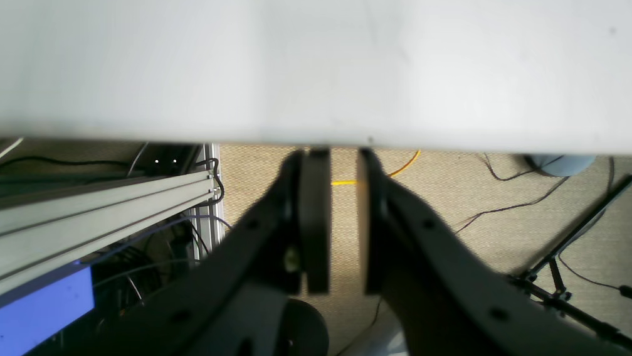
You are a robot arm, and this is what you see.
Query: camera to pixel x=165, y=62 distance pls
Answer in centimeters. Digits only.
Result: 8.2
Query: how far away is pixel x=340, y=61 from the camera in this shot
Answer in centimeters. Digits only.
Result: 8.3
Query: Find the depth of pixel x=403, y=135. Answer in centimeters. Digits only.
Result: 8.4
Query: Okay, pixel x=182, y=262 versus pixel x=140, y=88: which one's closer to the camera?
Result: pixel x=140, y=88
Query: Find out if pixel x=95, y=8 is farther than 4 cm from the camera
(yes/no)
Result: yes
